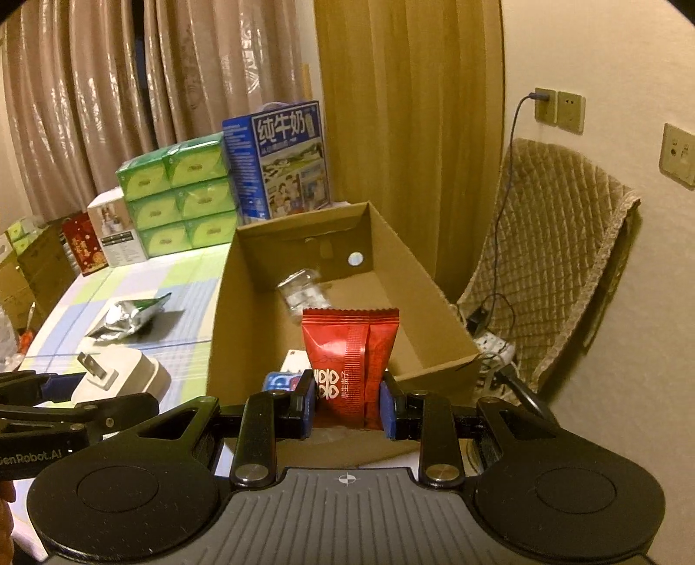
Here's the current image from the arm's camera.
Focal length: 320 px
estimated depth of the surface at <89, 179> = 1273 millimetres
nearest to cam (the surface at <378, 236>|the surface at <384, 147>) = the surface at <378, 236>
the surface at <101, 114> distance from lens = 1119 millimetres
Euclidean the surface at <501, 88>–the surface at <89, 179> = 1930 millimetres
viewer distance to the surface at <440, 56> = 630 millimetres
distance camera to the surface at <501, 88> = 690 millimetres
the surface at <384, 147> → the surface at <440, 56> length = 302 millimetres
